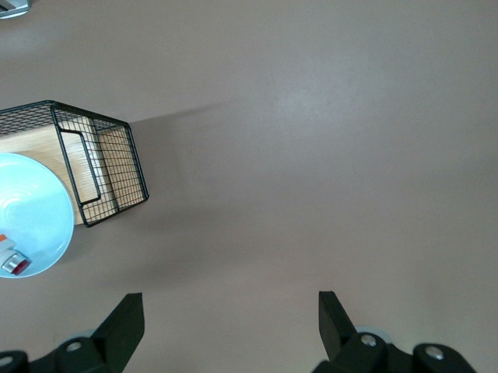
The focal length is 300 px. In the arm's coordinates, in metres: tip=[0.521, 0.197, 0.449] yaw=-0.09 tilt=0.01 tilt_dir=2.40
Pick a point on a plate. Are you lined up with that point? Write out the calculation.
Plate: at (36, 214)
Where the gripper would land: (245, 192)
Error right in the picture ≈ -0.310 m
Error up in the picture ≈ -0.009 m
Picture right, in the arm's axes = (cos(yaw), sin(yaw)) = (cos(-0.09), sin(-0.09)) = (0.996, -0.090)
Picture up, in the arm's axes = (-sin(yaw), cos(yaw)) = (0.090, 0.996)
Move = error right × picture right + error up × picture up = -0.310 × (0.996, -0.090) + (-0.009) × (0.090, 0.996) = (-0.310, 0.019) m
Goal = tip + move = (0.521, 0.197) + (-0.310, 0.019) = (0.211, 0.216) m
Distance to move = √((-0.310)² + 0.019²) = 0.311 m
Lined up (within 0.02 m)? 0.311 ≥ 0.02, so no
